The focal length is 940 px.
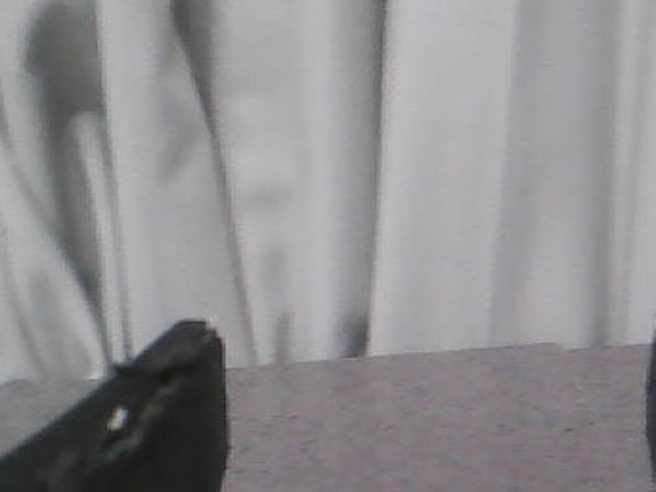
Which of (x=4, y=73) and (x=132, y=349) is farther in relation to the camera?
(x=132, y=349)

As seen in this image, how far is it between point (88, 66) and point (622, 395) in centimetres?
39.1

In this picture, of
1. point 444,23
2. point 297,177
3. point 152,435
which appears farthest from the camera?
point 297,177

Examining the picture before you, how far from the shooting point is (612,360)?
62.5cm

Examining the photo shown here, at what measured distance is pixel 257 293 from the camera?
2.127 ft

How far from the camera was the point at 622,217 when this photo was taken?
2.070 feet

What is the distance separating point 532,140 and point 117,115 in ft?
0.86

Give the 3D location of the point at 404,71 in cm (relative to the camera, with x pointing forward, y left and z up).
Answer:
(57.4, -4.7, 10.7)

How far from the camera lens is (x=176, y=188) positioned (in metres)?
0.60

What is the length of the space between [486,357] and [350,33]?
235 mm

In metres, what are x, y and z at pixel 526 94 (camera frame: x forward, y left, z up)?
(0.596, -0.128, 0.098)

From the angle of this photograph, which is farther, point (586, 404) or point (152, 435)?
point (586, 404)

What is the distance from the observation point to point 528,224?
628mm

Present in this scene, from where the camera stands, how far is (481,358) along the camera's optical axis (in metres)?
0.64

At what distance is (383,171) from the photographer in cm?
60.2

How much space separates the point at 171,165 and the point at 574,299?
0.28 meters

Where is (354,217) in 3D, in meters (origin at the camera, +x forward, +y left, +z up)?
(0.621, -0.017, 0.019)

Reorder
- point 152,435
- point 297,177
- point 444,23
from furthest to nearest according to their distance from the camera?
point 297,177
point 444,23
point 152,435

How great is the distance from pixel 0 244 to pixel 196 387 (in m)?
0.56

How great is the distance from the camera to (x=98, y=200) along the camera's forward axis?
0.63 metres

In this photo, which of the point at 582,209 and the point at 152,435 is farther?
the point at 582,209

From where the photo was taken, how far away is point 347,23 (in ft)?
1.86

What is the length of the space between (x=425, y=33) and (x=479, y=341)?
0.22m
